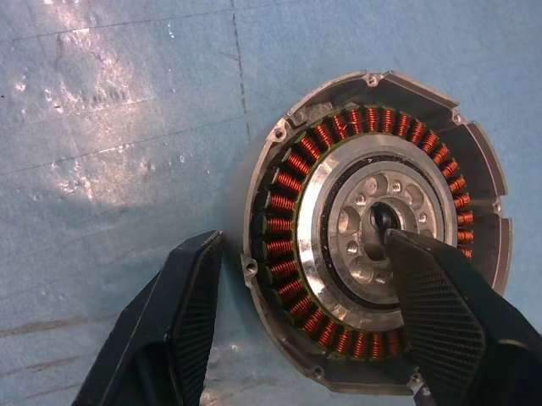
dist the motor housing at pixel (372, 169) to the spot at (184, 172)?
I'd say 59 mm.

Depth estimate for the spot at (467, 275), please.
Roughly 71 mm from the viewpoint.

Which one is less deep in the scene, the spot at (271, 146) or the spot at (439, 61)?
Looks like the spot at (271, 146).

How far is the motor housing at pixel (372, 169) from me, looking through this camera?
Depth: 102 mm.

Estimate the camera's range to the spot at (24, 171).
92 mm from the camera.

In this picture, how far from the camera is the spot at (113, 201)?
Its depth is about 100 mm.

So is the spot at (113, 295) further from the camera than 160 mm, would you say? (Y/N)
N

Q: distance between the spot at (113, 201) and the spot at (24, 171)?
Close to 25 mm.

